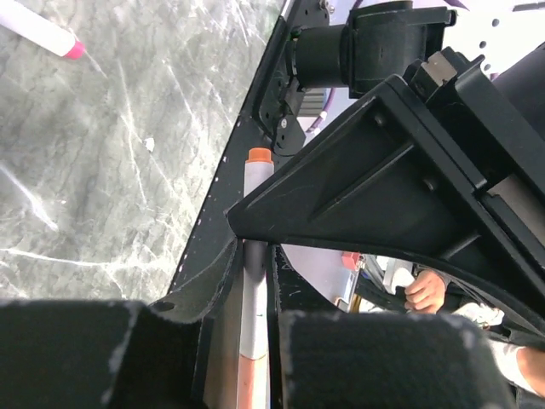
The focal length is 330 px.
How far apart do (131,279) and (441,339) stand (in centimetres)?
23.8

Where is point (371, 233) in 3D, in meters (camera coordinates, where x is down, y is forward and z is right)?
(0.010, 0.124, 0.037)

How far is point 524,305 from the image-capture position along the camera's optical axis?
105 millimetres

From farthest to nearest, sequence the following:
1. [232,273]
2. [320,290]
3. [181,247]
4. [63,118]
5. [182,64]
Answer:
[320,290] → [181,247] → [182,64] → [63,118] → [232,273]

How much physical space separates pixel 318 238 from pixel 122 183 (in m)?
0.15

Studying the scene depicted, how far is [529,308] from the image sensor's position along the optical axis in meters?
0.11

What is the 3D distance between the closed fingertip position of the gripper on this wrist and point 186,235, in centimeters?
14.4

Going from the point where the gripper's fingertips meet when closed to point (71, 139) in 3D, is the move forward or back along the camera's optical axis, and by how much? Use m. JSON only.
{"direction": "forward", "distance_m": 0.038}

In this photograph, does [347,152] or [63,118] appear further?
[63,118]

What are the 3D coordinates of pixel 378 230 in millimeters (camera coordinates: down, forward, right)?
(9, 123, 40)

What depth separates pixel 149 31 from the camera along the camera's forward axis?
0.720ft

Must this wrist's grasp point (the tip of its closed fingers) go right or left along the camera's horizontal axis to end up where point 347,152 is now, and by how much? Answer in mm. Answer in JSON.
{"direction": "right", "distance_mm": 34}

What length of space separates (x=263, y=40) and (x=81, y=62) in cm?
19.4

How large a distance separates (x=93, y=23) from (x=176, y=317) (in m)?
0.19

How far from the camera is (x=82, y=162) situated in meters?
0.19

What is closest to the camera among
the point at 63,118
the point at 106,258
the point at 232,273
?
the point at 232,273

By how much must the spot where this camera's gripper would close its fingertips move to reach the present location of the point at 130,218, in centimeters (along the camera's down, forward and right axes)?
(-0.9, 7.9, -9.1)

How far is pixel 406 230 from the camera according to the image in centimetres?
12.0

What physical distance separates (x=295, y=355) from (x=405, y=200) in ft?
0.31

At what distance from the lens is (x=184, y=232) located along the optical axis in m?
0.27

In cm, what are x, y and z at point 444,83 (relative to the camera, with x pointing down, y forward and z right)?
(-3.8, 10.1, 5.3)

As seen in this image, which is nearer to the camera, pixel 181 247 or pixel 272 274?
pixel 272 274

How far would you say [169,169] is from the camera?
0.25 meters

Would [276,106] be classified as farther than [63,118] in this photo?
Yes

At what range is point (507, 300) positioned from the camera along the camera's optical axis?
0.348 feet

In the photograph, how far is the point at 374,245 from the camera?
123 mm

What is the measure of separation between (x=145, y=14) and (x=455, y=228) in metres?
0.22
